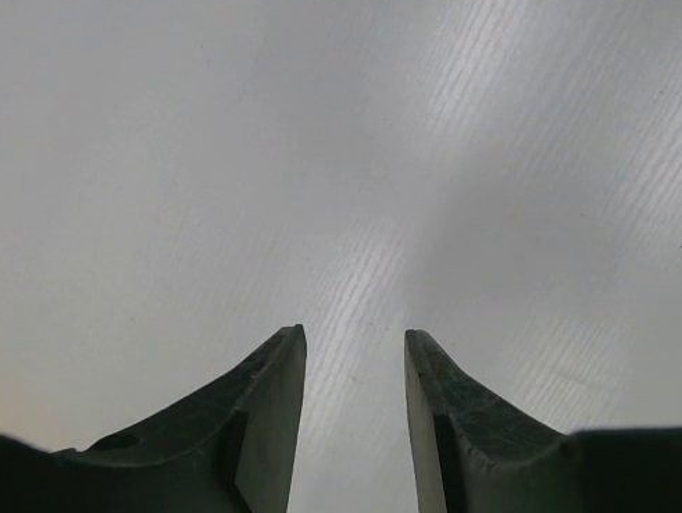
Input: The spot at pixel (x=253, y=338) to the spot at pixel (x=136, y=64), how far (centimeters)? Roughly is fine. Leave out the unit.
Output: 16
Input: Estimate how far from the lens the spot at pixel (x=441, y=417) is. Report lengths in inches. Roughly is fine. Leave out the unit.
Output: 3
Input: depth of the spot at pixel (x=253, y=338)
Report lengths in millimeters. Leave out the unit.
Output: 297
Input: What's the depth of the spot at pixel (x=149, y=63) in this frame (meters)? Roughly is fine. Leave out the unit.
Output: 0.30
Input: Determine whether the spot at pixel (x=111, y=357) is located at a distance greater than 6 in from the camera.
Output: yes
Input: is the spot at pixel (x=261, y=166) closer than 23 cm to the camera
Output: no
